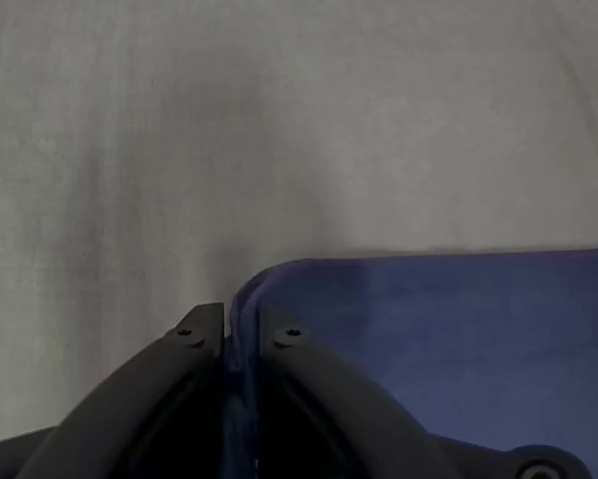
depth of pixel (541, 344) About 145 millimetres
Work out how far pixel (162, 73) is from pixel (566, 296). About 192 millimetres
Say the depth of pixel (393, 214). About 154 millimetres
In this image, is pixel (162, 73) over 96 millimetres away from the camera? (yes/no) Yes
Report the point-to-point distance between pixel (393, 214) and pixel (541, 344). About 79 millimetres
